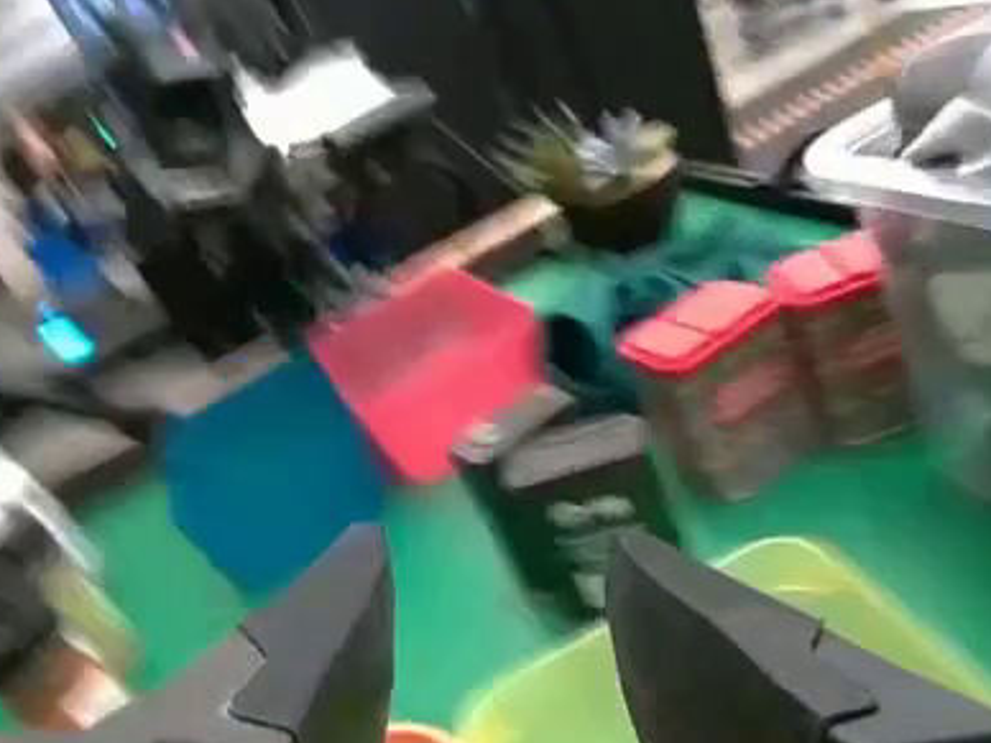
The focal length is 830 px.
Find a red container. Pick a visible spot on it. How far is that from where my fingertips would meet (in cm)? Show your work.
Where the fingertips would meet: pixel (503, 558), depth ≈ 10.9 cm
Red container: pixel (708, 351), depth ≈ 35.6 cm
Forward = object depth − fingertip depth = 35.6 − 10.9 = 24.7 cm
Right of the fingertips ≈ 11.3 cm
Down from the fingertips ≈ -4.7 cm
Total distance = √(forward² + right² + down²) = √(24.7² + 11.3² + (-4.7)²) = 27.6 cm
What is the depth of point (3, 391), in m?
0.636
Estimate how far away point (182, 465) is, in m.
0.513
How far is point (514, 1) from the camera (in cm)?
140.8
